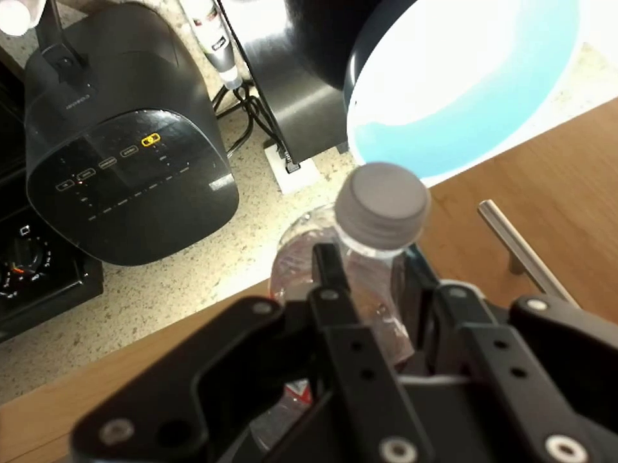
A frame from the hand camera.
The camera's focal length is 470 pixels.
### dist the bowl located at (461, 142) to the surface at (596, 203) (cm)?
28 centimetres

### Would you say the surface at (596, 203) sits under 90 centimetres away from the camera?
yes

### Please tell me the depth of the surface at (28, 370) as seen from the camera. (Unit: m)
0.77 metres

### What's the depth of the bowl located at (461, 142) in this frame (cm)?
65 centimetres

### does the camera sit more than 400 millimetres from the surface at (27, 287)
yes

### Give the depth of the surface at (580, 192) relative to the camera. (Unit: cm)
39 centimetres

